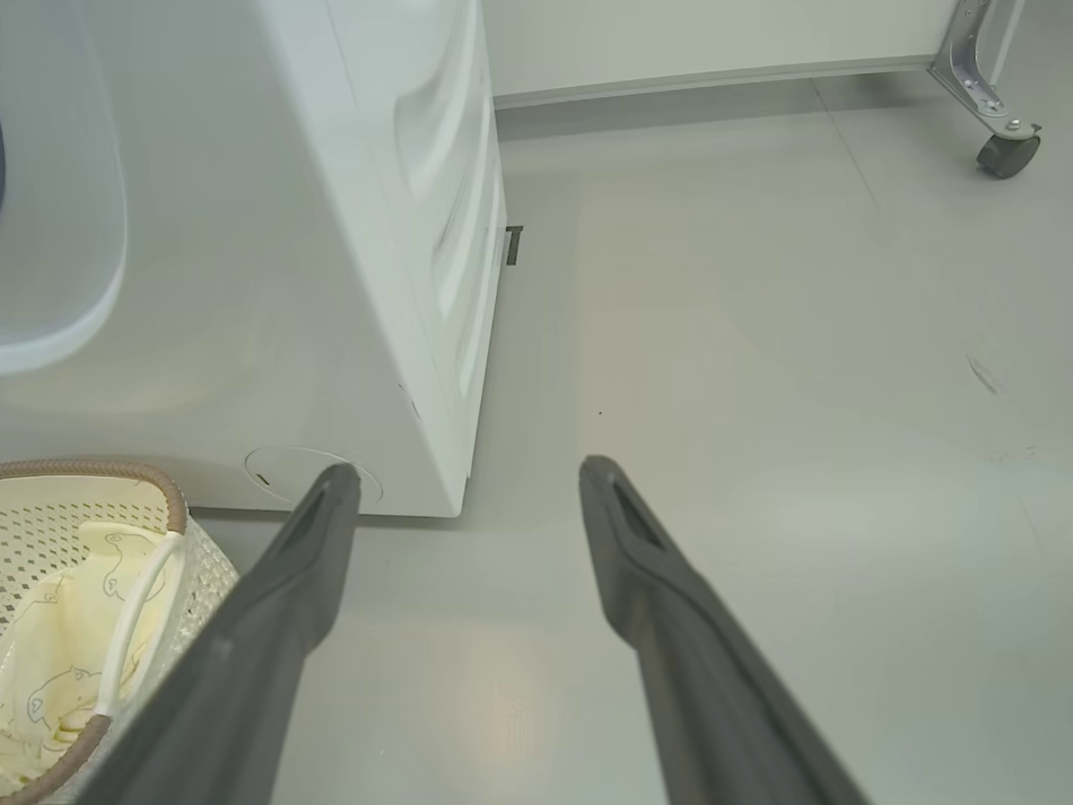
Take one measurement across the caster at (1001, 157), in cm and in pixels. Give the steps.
Physical size ~ 5.6 cm
Edge pixels: (977, 157), (1032, 157)
Apparent size = 1032 - 977 = 55 px
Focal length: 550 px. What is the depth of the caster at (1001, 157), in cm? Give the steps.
Depth = focal length * physical size / apparent size = 550 * 5.6 / 55 = 56.0 cm
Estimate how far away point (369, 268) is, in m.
0.258
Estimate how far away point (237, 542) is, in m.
0.495
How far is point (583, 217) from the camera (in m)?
0.696
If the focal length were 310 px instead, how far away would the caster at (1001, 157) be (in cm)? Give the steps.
Depth = focal length * physical size / apparent size = 310 * 5.6 / 55 = 31.6 cm
